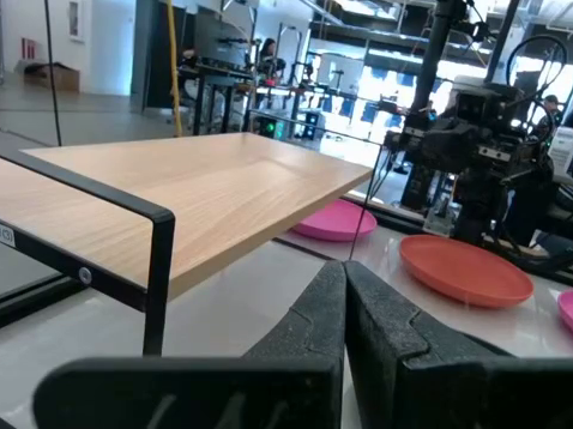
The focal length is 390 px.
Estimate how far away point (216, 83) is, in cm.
403.4
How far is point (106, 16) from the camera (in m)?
5.20
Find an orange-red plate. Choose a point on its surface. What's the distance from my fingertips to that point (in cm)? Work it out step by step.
Where the fingertips would meet: at (345, 284), depth ≈ 11.0 cm
Orange-red plate: at (453, 266), depth ≈ 63.5 cm
Ahead = object depth - fingertip depth = 63.5 - 11.0 = 52.5 cm
Right of the fingertips ≈ 22.7 cm
Down from the fingertips ≈ 6.2 cm
Distance = √(ahead² + right² + down²) = √(52.5² + 22.7² + 6.2²) = 57.5 cm
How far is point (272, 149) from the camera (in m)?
0.48
